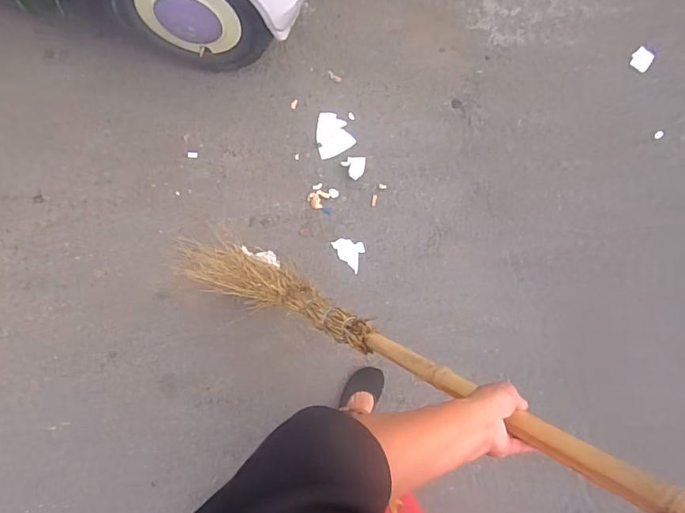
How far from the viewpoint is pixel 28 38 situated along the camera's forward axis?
51.02 inches

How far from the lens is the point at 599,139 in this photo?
4.636 ft

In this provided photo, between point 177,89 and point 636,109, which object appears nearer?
point 177,89

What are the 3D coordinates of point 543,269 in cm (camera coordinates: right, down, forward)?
(58.6, 4.4, 133.4)

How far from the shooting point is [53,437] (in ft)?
3.561

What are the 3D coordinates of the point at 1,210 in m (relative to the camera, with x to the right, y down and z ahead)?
(-0.944, -0.127, 1.197)

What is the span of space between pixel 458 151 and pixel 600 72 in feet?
1.703

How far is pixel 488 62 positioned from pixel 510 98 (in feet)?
0.425

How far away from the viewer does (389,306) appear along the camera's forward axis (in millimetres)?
1263

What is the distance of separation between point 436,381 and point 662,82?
4.567ft

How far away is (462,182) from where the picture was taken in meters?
1.355

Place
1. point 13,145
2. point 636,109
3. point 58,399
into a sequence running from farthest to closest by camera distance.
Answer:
point 636,109 > point 13,145 > point 58,399

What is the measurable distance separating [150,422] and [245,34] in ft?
3.440

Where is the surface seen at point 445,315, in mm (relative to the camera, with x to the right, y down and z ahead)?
(294, 174, 1285)

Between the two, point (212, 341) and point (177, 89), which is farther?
point (177, 89)

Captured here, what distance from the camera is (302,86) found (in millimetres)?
1350

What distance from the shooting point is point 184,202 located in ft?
4.093

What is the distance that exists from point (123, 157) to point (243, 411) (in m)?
0.796

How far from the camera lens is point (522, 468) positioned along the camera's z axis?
121.3 cm

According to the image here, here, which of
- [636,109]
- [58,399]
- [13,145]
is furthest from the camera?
[636,109]

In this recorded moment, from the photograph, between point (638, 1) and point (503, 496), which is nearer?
point (503, 496)

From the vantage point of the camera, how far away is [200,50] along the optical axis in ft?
4.000

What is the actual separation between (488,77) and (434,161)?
0.314 meters
